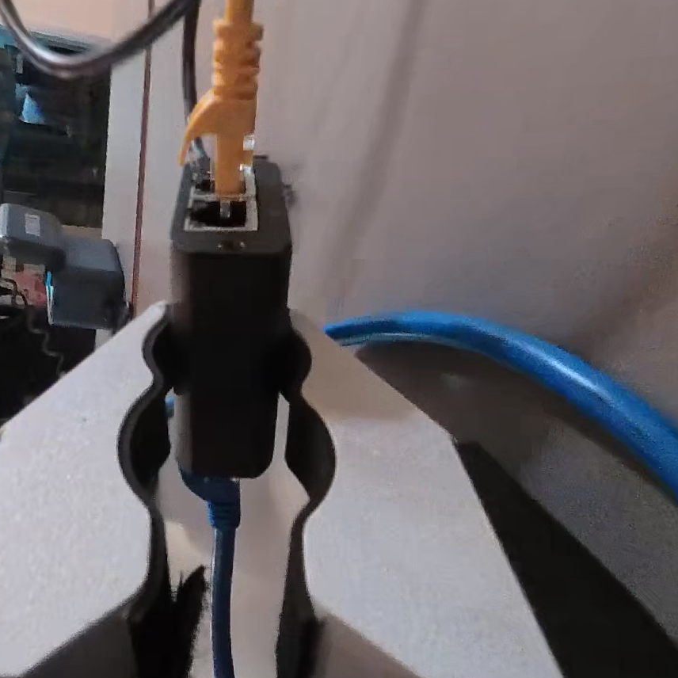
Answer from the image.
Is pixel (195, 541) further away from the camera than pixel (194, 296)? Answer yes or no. yes
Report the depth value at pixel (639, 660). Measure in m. Roughly 0.071 metres from the viewpoint.
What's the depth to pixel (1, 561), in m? The camera is 0.067 metres from pixel (1, 561).
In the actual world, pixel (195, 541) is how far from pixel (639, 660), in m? ~0.214 metres
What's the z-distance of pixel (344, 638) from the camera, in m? Close to 0.067 metres.
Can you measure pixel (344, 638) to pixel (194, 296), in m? That's roughly 0.064 metres.
